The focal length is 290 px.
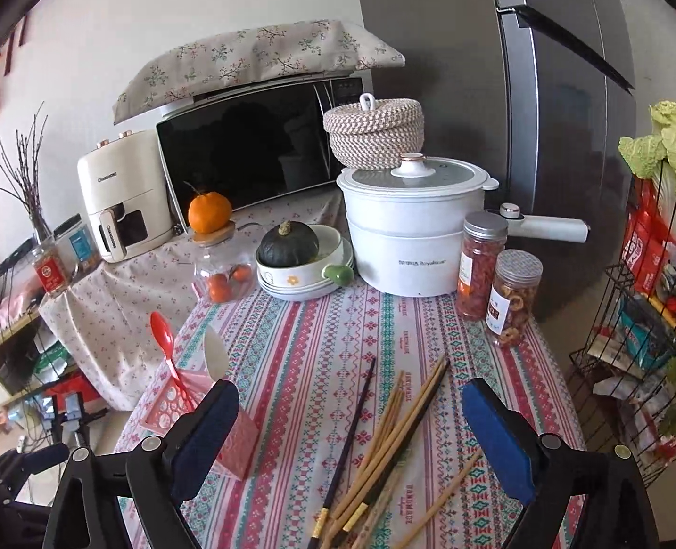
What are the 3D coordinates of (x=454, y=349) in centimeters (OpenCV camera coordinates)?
(15.2, 9.6, 34.8)

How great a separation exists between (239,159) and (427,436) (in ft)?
1.901

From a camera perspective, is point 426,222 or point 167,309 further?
point 167,309

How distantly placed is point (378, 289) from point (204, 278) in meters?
0.320

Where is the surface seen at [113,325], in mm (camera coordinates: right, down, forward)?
(-596, 117, 590)

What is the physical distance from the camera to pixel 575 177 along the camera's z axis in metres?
0.483

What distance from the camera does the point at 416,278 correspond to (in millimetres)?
405

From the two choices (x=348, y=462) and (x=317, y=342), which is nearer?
(x=348, y=462)

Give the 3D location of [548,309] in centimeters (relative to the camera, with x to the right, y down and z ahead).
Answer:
(62.5, 8.9, 69.5)

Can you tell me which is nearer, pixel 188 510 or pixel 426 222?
pixel 188 510

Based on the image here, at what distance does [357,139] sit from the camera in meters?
0.411

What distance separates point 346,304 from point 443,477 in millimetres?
296

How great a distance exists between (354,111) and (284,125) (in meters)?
0.180

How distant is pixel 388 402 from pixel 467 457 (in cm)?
10.8

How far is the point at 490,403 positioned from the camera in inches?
3.29

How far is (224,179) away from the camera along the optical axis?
0.551 metres

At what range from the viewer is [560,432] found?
0.207m

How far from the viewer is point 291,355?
38.5cm

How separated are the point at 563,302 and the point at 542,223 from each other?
1.826 feet

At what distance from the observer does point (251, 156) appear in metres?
0.553

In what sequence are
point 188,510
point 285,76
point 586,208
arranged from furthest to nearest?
1. point 586,208
2. point 285,76
3. point 188,510

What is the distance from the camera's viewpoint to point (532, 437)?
6.2 centimetres

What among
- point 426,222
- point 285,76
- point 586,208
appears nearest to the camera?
point 426,222
